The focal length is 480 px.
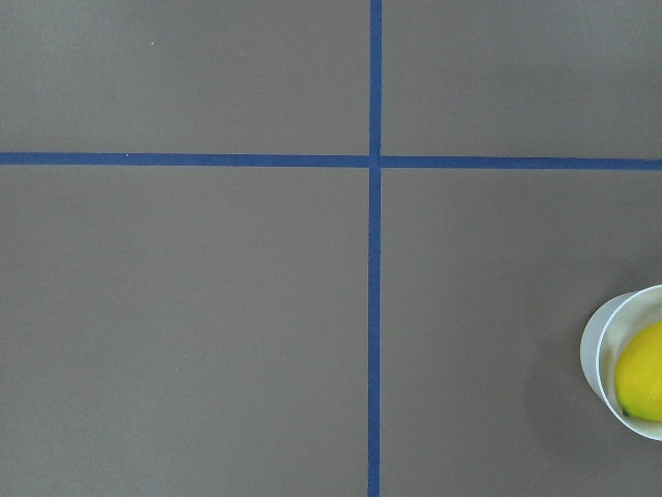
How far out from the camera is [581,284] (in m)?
0.410

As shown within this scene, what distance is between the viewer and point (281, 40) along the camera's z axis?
1.324ft

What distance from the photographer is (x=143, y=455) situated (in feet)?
1.310

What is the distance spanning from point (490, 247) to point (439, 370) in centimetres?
11.2

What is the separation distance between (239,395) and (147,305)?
0.349 ft

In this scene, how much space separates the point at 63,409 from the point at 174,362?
0.099 m

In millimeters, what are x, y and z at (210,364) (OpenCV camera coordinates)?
(-101, 95, 401)

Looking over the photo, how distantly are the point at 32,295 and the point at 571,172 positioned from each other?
0.464m

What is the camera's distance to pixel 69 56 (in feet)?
1.307

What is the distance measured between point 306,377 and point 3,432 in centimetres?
25.5

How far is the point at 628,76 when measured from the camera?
412 millimetres

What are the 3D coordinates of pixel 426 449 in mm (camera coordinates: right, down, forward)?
(80, 168, 406)

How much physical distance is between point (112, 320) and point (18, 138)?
0.170 metres

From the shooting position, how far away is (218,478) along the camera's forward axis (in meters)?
0.401

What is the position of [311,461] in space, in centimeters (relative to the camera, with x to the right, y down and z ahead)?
(-1.6, 17.6, 40.3)

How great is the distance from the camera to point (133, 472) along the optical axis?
39.9 centimetres

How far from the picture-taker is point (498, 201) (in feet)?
1.340

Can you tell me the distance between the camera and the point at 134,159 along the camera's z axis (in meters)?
0.400
